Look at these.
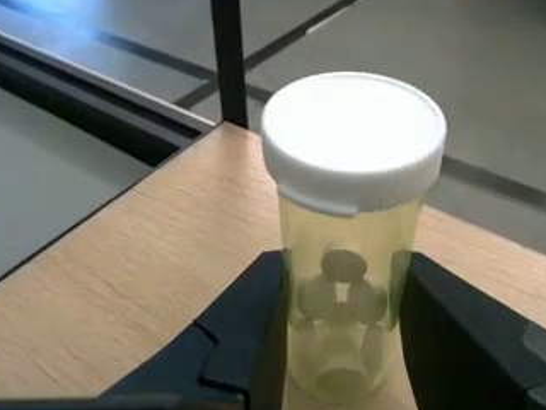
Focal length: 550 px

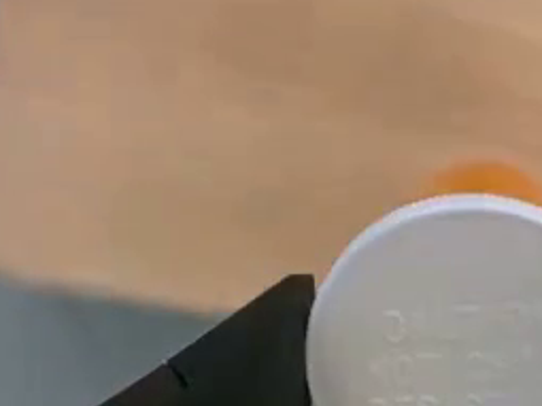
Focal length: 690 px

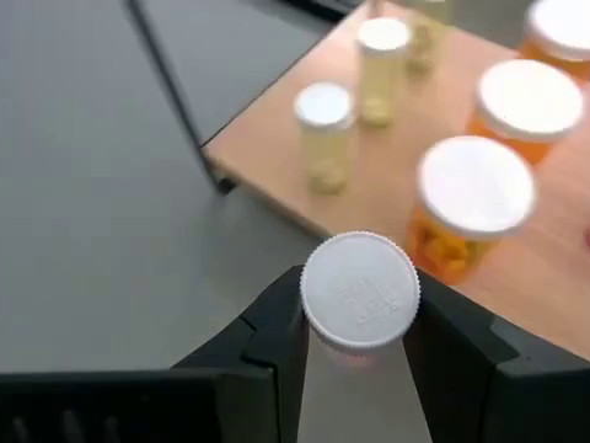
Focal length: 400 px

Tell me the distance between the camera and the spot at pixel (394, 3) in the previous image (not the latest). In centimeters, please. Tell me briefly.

Its depth is about 18.0cm.

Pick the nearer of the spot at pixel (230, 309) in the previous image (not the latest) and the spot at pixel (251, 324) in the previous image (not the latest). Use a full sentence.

That would be the spot at pixel (251, 324) in the previous image (not the latest).

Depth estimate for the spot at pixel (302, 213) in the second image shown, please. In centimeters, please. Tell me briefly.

About 19.0cm from the camera.

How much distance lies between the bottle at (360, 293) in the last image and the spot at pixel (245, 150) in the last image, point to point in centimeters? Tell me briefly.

About 18.1cm apart.

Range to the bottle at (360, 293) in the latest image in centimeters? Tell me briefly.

I'd say 8.5cm.

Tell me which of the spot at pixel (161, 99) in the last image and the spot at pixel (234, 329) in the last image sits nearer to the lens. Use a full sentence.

I'd say the spot at pixel (234, 329) in the last image.

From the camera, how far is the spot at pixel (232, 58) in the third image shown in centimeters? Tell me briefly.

Around 35.9cm.

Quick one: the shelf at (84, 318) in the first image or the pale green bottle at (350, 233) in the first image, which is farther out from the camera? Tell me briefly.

The shelf sits farther back.

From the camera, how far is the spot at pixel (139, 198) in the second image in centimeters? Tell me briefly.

That's 19.9cm.

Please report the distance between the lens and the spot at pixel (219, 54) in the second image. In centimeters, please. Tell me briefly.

About 19.1cm.

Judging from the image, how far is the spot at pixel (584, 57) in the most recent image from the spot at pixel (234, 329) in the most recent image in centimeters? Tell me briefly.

Close to 21.2cm.

